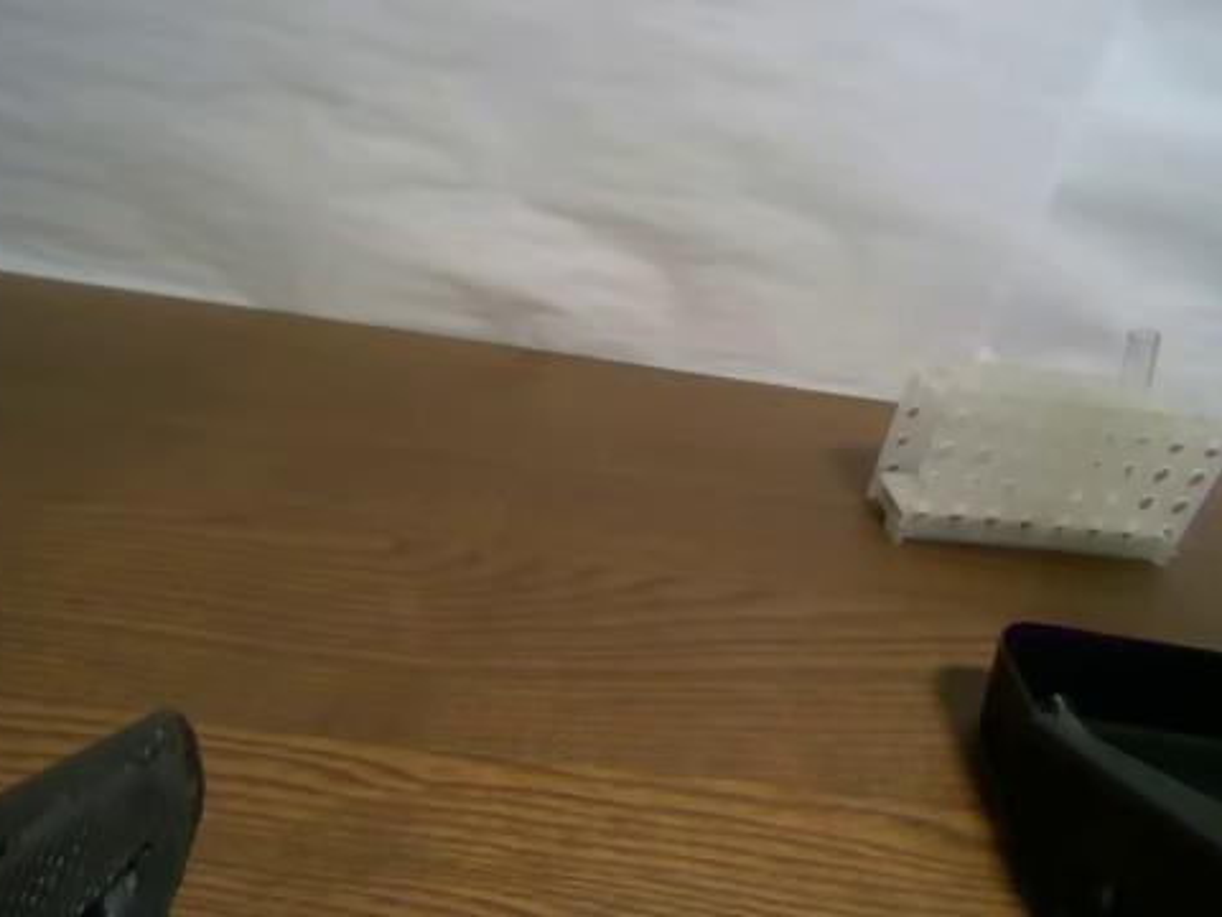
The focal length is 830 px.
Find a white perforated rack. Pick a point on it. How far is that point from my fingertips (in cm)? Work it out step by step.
Where the fingertips would meet: at (598, 766), depth ≈ 9.6 cm
White perforated rack: at (1034, 459), depth ≈ 45.8 cm
Ahead = object depth − fingertip depth = 45.8 − 9.6 = 36.2 cm
Right of the fingertips ≈ 24.5 cm
Down from the fingertips ≈ -3.6 cm
Total distance = √(ahead² + right² + down²) = √(36.2² + 24.5² + (-3.6)²) = 43.9 cm
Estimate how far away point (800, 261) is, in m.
0.60
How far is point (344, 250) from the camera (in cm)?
60.9
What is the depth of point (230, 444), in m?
0.47
